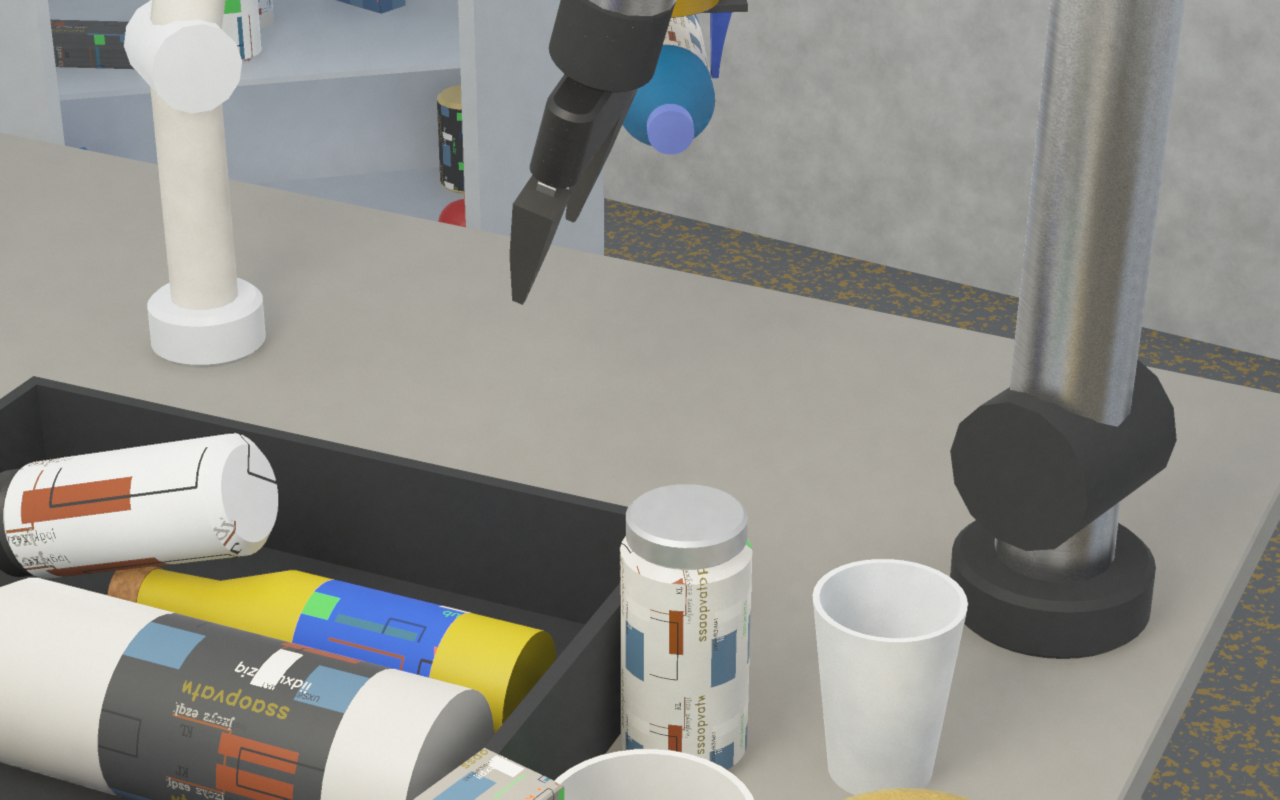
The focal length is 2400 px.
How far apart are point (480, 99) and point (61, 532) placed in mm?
987

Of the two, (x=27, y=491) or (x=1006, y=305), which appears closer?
(x=27, y=491)

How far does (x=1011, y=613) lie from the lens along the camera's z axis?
1228mm

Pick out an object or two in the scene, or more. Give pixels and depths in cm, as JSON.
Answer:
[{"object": "jar", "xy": [137, 508], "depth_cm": 116.9}]

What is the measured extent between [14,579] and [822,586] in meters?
0.460

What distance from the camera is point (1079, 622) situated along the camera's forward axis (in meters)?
1.222

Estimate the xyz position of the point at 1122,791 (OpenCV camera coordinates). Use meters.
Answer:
(0.229, 0.186, 1.138)

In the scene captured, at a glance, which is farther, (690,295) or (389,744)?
(690,295)

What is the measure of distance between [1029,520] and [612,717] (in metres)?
0.234

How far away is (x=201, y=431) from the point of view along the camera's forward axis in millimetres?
1310

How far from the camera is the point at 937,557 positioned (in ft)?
4.348

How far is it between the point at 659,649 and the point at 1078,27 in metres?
0.345

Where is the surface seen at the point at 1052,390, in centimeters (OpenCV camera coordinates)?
(20.4, -0.5, 118.9)

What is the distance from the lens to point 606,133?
4.511 feet

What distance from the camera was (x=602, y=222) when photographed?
8.438ft

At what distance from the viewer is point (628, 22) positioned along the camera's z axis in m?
1.294

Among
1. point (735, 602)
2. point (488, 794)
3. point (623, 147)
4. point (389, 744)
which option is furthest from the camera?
point (623, 147)

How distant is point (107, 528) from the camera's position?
3.867 ft
